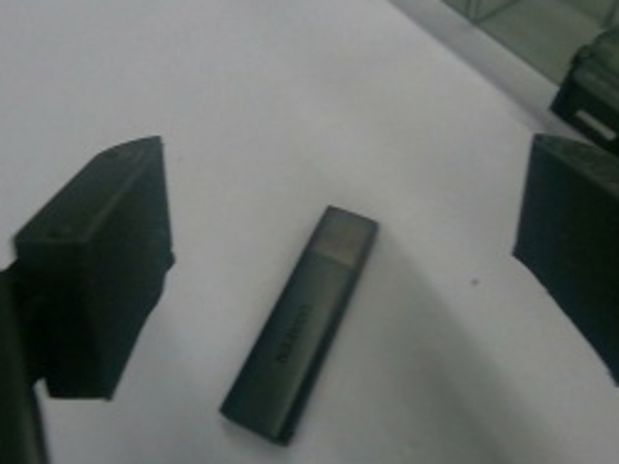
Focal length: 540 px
(1) Judging by the image, how wide do you think the black USB stick is? In cm, please. Format: JSON
Solution: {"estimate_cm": 1.6}
(2) How long is the black USB stick please? In cm, please. Format: JSON
Solution: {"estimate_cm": 6.1}
